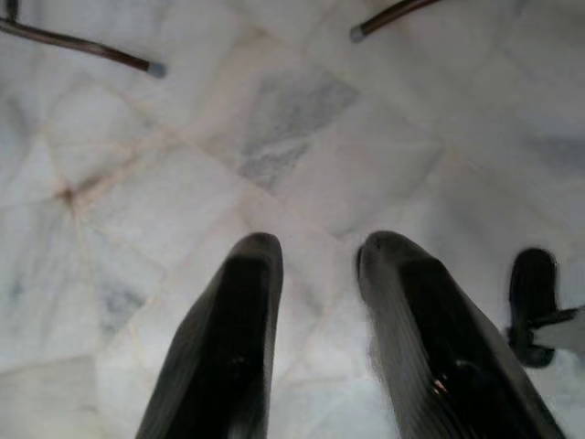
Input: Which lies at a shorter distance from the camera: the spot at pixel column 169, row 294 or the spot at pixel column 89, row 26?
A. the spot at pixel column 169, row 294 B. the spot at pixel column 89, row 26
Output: A
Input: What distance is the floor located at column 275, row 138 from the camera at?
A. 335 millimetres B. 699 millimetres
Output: B
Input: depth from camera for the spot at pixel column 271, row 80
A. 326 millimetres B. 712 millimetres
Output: B
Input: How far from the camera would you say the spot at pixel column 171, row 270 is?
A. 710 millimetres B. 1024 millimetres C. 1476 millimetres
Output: A
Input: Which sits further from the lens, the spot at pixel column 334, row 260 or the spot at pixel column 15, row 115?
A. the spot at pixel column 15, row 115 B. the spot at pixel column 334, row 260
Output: A
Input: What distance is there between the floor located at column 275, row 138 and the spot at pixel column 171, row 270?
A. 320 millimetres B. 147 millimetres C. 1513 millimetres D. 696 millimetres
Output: A
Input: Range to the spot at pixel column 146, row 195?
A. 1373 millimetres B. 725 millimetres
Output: B
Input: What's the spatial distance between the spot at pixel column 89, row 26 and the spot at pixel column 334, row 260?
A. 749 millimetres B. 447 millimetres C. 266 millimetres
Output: A
